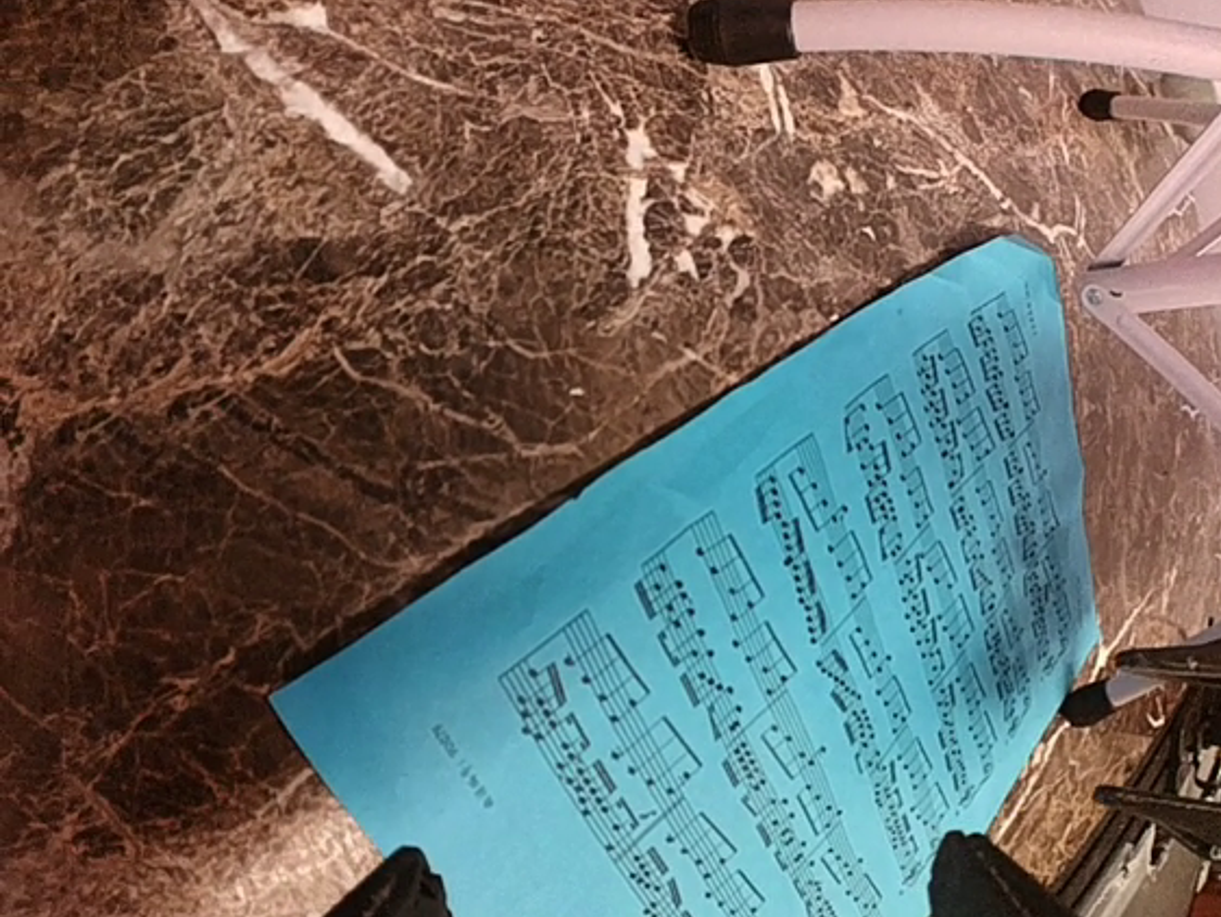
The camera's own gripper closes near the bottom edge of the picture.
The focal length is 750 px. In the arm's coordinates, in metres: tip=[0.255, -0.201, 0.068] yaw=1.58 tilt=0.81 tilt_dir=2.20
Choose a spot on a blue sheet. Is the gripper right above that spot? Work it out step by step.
Blue sheet: at (826, 618)
Going straight down, the gripper lands at: (505, 774)
Offset right in the picture ≈ 0.095 m
Offset up in the picture ≈ 0.021 m
Picture right, in the arm's axes = (cos(yaw), sin(yaw)) = (cos(1.58), sin(1.58)) = (-0.009, 1.000)
Picture up, in the arm's axes = (-sin(yaw), cos(yaw)) = (-1.000, -0.009)
Move = offset right × picture right + offset up × picture up = 0.095 × (-0.009, 1.000) + 0.021 × (-1.000, -0.009) = (-0.022, 0.095) m
Goal = tip + move = (0.255, -0.201) + (-0.022, 0.095) = (0.233, -0.106) m
Distance to move = √((-0.022)² + 0.095²) = 0.098 m
Lined up (within 0.02 m)? 0.098 ≥ 0.02, so no
